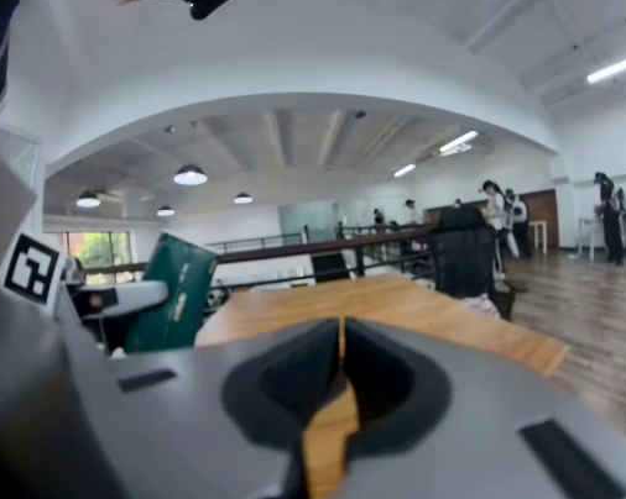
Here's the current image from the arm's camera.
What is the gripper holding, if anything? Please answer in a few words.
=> Nothing that can be seen
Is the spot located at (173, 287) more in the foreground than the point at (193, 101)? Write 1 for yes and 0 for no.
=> 1
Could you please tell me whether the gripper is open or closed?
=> The gripper looks nearly closed, with its finger tips very close together.
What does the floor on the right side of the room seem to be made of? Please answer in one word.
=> Wood
